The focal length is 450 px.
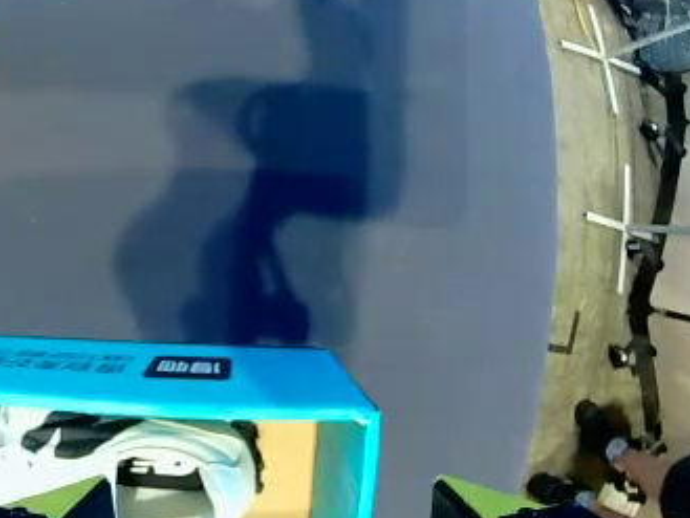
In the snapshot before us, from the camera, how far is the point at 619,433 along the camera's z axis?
135.2 centimetres

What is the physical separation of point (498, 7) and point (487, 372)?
1.244ft

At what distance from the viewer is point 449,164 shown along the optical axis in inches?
15.36

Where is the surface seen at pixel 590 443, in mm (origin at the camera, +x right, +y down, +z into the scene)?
(968, 653, 1404)

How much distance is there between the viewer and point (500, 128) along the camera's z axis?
40.3cm

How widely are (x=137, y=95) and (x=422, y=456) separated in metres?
0.417

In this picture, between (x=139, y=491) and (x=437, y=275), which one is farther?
(x=437, y=275)

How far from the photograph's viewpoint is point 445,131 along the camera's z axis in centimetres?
38.9

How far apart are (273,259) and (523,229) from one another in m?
0.241

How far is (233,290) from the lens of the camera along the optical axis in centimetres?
34.9

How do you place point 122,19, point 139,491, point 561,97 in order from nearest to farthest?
point 139,491 → point 122,19 → point 561,97

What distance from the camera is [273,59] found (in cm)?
35.2

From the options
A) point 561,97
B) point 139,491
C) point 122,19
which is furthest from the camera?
point 561,97

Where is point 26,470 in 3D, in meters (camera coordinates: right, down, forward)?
(-0.229, 0.151, 0.234)

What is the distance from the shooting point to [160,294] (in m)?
0.335

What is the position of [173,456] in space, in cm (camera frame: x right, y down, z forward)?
(-11.4, 13.2, 26.2)

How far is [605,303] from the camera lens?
1417 millimetres

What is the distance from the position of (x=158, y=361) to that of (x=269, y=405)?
109 millimetres

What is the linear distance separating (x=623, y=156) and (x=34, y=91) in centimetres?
176.8

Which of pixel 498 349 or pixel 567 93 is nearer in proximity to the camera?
pixel 498 349

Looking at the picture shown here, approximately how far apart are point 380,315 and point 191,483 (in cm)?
20.8

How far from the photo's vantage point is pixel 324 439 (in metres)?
0.337

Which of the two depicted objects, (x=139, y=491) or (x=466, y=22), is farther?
(x=466, y=22)
